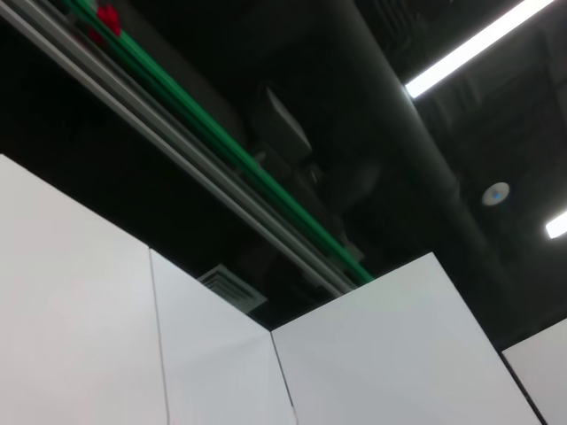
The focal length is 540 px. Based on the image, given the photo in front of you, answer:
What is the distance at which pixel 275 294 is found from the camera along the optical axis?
2.877 m

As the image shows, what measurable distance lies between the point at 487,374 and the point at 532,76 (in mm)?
2111

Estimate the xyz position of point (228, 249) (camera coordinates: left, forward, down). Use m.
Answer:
(0.232, 2.522, 0.161)

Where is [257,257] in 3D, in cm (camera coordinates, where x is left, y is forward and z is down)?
(9.9, 261.6, 20.6)

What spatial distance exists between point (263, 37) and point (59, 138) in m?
0.854

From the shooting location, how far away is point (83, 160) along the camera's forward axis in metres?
1.969

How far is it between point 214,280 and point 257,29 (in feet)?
3.978

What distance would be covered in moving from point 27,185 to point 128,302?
190mm

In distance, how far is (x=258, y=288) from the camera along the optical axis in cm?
280.3

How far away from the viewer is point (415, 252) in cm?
327.7

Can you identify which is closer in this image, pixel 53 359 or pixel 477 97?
pixel 53 359

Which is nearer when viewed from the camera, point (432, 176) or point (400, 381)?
point (400, 381)

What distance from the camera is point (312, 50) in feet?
7.193

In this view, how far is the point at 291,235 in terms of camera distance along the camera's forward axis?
8.260 feet

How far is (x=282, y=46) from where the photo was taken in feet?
7.089

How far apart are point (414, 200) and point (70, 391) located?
2.603m

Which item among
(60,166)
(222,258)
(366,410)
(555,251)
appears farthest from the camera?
(555,251)

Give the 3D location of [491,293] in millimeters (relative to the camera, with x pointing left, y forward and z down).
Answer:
(-1440, 3671, 532)

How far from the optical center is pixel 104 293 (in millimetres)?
668

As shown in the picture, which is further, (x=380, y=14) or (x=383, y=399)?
(x=380, y=14)

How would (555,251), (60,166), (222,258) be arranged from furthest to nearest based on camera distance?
(555,251) → (222,258) → (60,166)

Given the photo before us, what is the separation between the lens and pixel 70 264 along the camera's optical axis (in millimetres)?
643

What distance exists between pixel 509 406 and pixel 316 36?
5.392 feet
